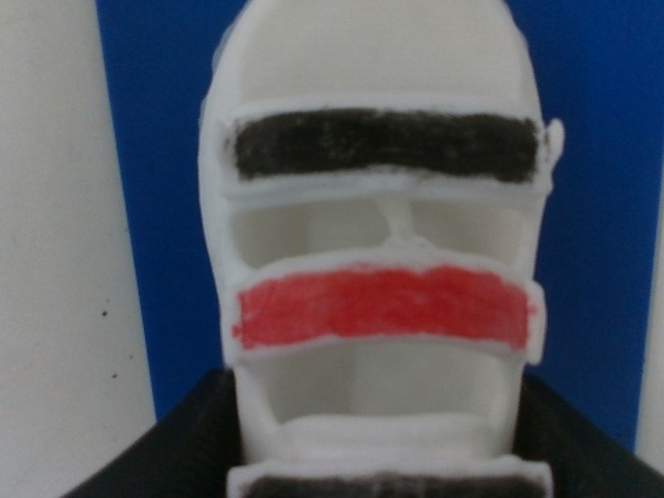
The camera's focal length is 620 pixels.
At which pixel can you see a shoe, and how far away, in inches? (378, 278), 3.7 inches
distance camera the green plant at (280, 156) No green plant in this image.
